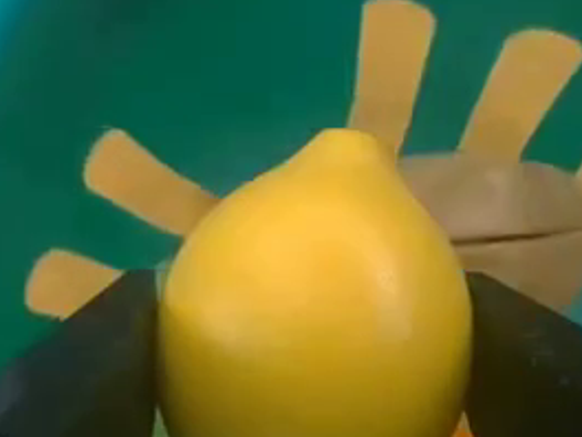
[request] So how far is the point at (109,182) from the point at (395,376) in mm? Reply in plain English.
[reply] The estimated distance from the point at (395,376) to the point at (109,182) is 82 mm.
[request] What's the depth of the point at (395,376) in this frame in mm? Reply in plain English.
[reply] The z-distance from the camera to the point at (395,376) is 86 mm.
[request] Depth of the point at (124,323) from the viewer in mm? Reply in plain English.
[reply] The point at (124,323) appears at a camera distance of 88 mm.
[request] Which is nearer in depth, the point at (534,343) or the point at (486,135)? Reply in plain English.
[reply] Of the two, the point at (534,343) and the point at (486,135), the one nearest the camera is the point at (534,343).
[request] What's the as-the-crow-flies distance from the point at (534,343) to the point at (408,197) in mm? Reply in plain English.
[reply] A string stretched from the point at (534,343) to the point at (408,197) would measure 24 mm.
